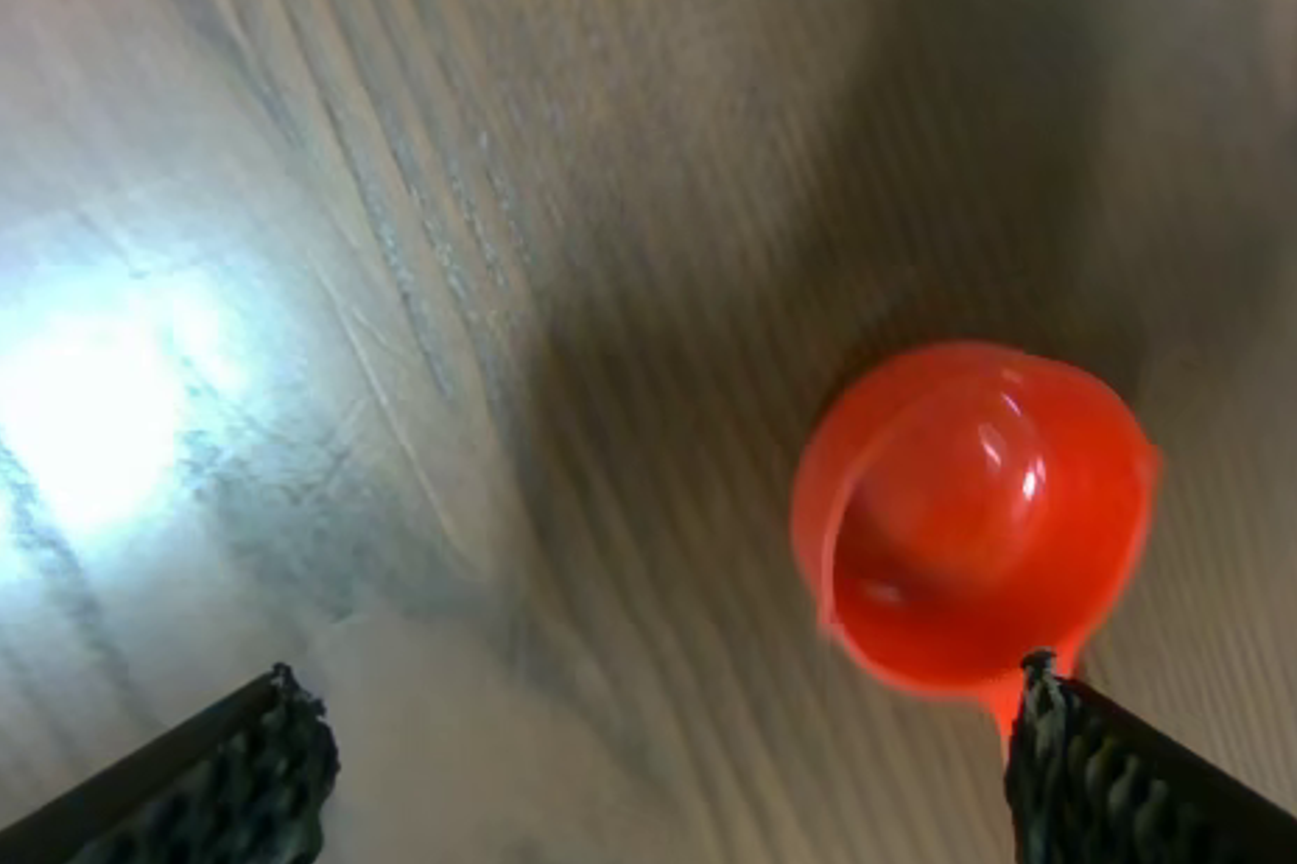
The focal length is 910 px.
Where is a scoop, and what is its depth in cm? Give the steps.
Location: (979, 457)
Opposite edges: (894, 683), (1034, 357)
Apparent span = sqrt((1034 - 894)^2 + (683 - 357)^2) = 355 px
True span: about 6.7 cm
Depth = focal length * true span / apparent span = 910 * 6.7 / 355 = 17.2 cm
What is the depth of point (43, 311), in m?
0.154
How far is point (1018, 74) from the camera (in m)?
0.180
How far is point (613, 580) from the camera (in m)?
0.183
